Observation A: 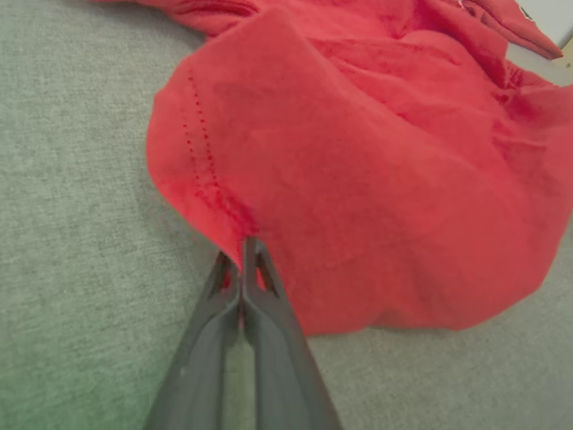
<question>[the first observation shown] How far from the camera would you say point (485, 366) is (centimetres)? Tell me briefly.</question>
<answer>Looks like 14.1 centimetres.</answer>
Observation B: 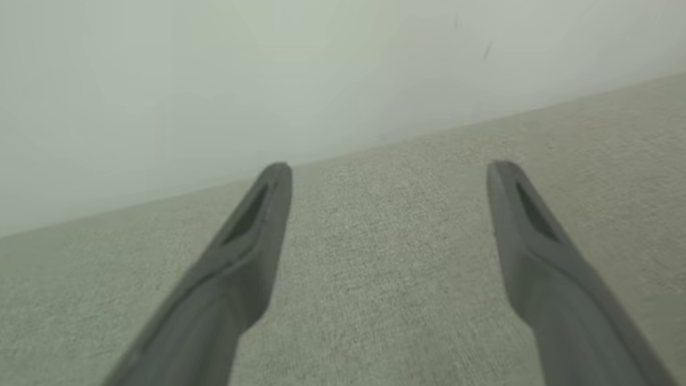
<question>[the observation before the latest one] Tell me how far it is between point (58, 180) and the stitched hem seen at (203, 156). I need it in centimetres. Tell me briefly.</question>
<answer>Around 5.0 centimetres, point to point.</answer>
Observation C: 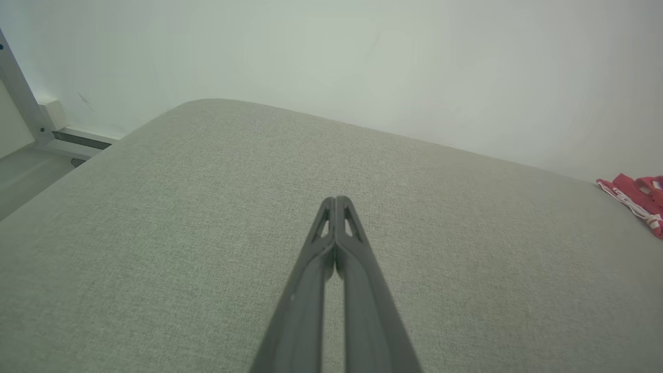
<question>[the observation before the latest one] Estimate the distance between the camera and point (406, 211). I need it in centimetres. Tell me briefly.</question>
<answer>Roughly 25.7 centimetres.</answer>
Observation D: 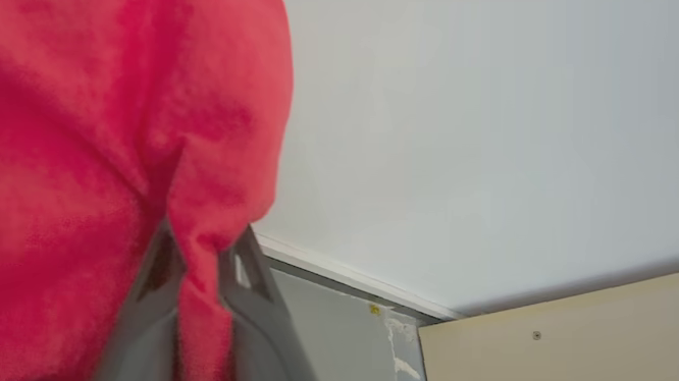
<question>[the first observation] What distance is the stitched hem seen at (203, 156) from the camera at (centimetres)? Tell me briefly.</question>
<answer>Approximately 10.9 centimetres.</answer>
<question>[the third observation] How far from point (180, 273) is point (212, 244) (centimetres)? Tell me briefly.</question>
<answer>Looks like 3.6 centimetres.</answer>
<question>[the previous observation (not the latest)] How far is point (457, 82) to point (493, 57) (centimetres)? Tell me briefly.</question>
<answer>Close to 8.4 centimetres.</answer>
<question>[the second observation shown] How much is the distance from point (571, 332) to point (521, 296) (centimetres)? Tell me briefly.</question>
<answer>Around 1.5 centimetres.</answer>
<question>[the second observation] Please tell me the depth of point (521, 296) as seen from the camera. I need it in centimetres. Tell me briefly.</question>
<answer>About 8.7 centimetres from the camera.</answer>
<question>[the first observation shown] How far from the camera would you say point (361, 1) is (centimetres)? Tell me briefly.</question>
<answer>Estimated at 23.0 centimetres.</answer>
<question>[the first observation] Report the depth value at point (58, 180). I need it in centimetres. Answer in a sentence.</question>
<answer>It's roughly 10.4 centimetres from the lens.</answer>
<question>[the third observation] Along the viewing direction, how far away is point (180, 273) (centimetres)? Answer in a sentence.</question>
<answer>It's 20.7 centimetres away.</answer>
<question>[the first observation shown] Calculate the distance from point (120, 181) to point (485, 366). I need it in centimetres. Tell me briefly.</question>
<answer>Somewhere around 16.0 centimetres.</answer>
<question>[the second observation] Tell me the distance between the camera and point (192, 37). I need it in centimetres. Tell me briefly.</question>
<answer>About 43.2 centimetres from the camera.</answer>
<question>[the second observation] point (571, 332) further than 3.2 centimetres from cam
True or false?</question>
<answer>True</answer>
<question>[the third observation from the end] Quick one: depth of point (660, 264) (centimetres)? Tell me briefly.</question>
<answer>Looks like 19.2 centimetres.</answer>
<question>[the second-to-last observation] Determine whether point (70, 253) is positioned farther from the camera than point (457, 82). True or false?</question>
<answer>False</answer>
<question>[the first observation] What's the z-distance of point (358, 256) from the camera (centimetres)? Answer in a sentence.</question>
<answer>I'd estimate 11.8 centimetres.</answer>
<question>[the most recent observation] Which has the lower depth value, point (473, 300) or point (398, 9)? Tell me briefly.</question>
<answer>Going with point (398, 9).</answer>
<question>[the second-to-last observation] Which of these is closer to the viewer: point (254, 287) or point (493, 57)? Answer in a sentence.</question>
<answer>Point (254, 287) is nearer.</answer>
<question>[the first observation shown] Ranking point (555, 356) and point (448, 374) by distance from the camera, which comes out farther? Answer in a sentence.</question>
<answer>Point (555, 356) sits farther back.</answer>
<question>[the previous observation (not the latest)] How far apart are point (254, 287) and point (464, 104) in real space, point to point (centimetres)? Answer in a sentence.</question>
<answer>It comes to 62.5 centimetres.</answer>
